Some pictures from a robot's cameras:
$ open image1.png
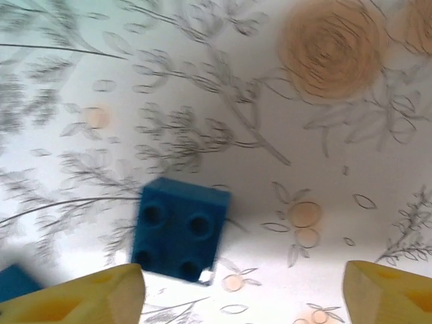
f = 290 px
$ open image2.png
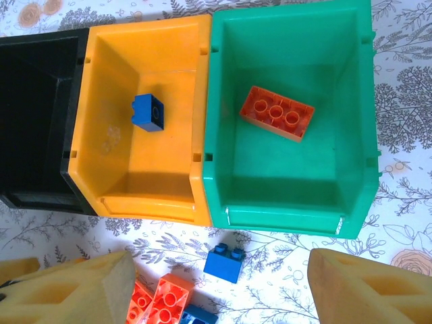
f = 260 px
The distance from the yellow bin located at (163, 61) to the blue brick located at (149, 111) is 2.3 inches.
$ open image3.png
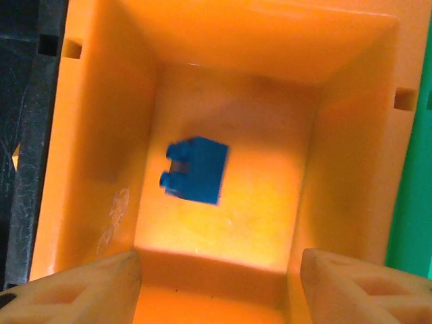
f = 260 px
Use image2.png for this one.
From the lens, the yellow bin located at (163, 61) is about 11.1 inches away.
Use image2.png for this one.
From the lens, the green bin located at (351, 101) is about 8.0 inches away.
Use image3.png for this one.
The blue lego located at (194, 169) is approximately 1.1 inches in width.
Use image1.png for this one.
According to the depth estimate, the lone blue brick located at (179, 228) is 4.0 inches from the camera.
